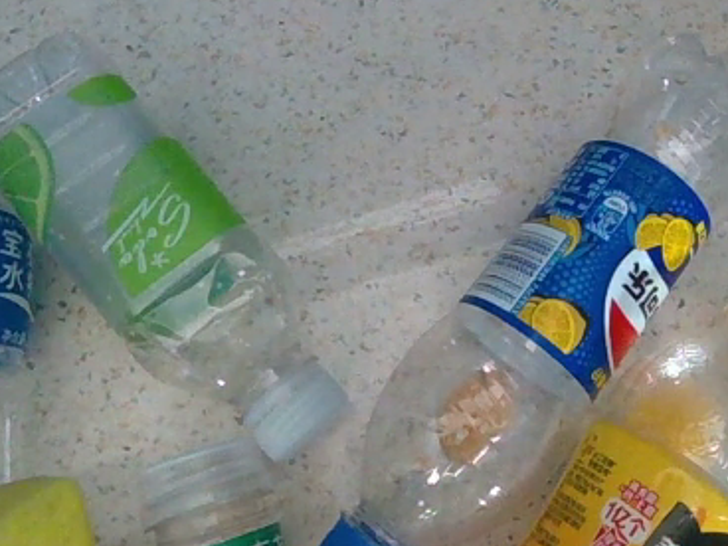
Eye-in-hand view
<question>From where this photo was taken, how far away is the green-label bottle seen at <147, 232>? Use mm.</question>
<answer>The depth is 242 mm.</answer>
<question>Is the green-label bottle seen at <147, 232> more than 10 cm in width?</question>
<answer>No</answer>
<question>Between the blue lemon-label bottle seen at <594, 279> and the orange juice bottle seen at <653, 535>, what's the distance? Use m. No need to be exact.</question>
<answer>Approximately 0.08 m.</answer>
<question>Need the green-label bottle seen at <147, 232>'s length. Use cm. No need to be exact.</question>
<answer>16 cm, roughly.</answer>
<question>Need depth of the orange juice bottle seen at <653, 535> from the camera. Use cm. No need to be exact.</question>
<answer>It's about 23 cm away.</answer>
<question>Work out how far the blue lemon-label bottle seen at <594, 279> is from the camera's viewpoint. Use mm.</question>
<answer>I'd estimate 250 mm.</answer>
